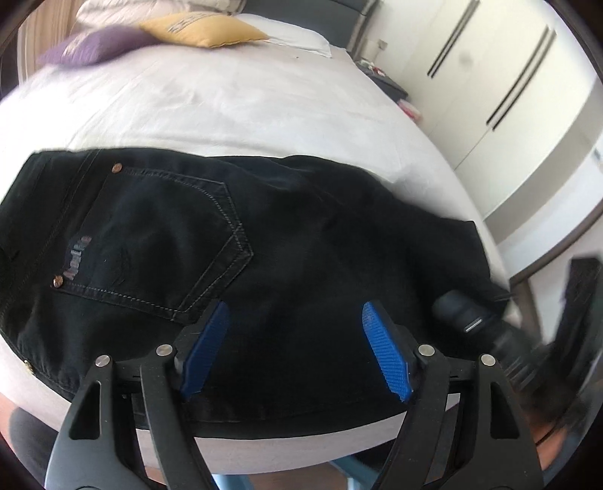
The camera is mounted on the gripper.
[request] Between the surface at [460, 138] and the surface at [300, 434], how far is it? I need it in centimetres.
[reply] 167.5 cm
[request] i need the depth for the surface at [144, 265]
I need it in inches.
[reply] 5.7 in
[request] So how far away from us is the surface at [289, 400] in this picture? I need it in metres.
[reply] 0.130 m
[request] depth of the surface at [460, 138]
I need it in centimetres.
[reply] 109.6 cm
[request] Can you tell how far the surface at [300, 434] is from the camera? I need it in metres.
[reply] 0.119 m
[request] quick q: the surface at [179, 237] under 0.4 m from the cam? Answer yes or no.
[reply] yes
